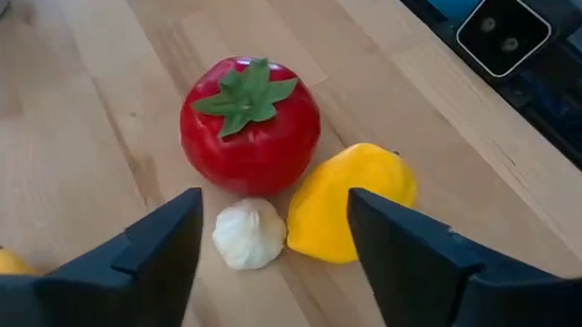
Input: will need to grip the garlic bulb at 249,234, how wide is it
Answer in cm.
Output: 3.3 centimetres
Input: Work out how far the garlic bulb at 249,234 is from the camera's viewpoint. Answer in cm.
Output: 16.3 centimetres
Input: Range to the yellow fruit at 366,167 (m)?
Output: 0.155 metres
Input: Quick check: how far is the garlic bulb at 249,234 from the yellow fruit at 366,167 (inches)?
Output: 2.5 inches
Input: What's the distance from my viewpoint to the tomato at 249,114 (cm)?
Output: 14.5 centimetres
